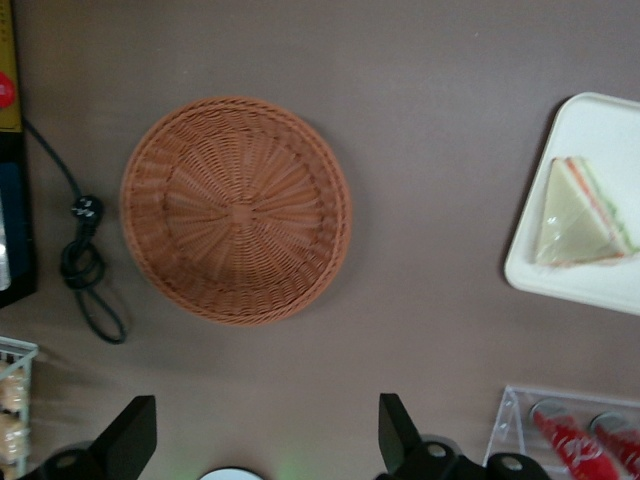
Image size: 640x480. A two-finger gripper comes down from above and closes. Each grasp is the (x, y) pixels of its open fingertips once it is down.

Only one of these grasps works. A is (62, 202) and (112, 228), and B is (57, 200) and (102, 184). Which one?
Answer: A

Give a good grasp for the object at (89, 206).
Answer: [[69, 212], [109, 213]]

